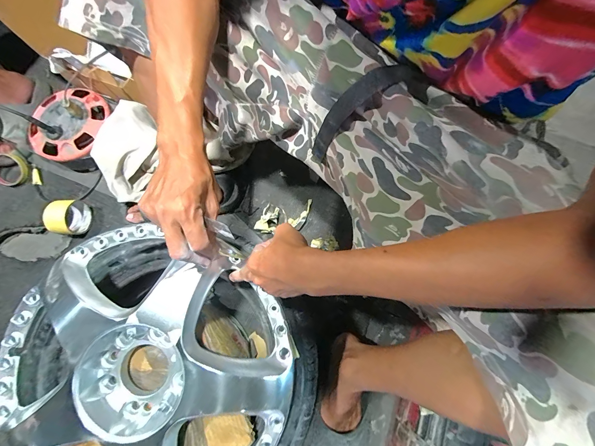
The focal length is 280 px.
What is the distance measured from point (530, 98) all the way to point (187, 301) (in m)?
0.44

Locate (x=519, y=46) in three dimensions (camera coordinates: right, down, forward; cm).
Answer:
(14.7, -11.8, 18.4)

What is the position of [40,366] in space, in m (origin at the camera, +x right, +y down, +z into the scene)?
(-0.434, 0.243, 0.468)

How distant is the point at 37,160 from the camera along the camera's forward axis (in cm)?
75.5

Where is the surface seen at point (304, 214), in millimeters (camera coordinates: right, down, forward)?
(19, -21, 684)

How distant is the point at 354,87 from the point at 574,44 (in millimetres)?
163

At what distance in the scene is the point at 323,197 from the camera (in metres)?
0.71

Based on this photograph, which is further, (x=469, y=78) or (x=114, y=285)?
(x=114, y=285)

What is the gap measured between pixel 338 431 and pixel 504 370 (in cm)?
39.1

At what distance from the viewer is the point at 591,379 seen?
0.602ft

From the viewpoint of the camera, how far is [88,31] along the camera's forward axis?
373 mm

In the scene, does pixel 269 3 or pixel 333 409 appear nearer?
pixel 269 3

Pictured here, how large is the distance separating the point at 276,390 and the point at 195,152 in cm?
38.6

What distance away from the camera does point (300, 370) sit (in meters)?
0.46

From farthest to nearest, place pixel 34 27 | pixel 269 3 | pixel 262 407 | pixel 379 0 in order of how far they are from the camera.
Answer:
pixel 34 27, pixel 262 407, pixel 269 3, pixel 379 0

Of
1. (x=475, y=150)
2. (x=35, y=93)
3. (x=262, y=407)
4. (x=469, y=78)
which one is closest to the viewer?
(x=469, y=78)

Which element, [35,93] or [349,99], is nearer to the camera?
[349,99]

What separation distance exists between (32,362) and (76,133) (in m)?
0.51

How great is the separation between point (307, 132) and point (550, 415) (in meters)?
0.37

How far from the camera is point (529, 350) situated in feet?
0.69

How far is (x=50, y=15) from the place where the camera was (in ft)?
2.15

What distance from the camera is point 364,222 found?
33.4cm

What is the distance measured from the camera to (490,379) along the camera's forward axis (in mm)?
248
